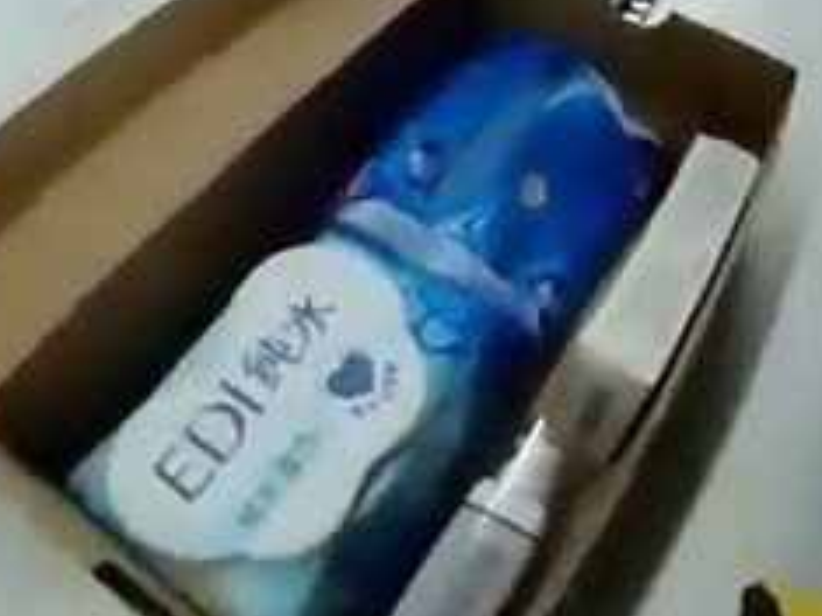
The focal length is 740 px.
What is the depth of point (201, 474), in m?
0.21
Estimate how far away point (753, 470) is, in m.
0.24
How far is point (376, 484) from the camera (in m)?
0.20
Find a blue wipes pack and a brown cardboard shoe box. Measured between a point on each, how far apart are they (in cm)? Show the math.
Blue wipes pack: at (292, 474), depth ≈ 20.4 cm
Brown cardboard shoe box: at (43, 344), depth ≈ 20.7 cm
Gap in the image plane ≈ 8.2 cm
Depth gap = 20.7 - 20.4 = 0.3 cm
Straight-line distance = sqrt(gap in the image plane^2 + depth gap^2) = sqrt(8.2^2 + 0.3^2) = 8.2 cm
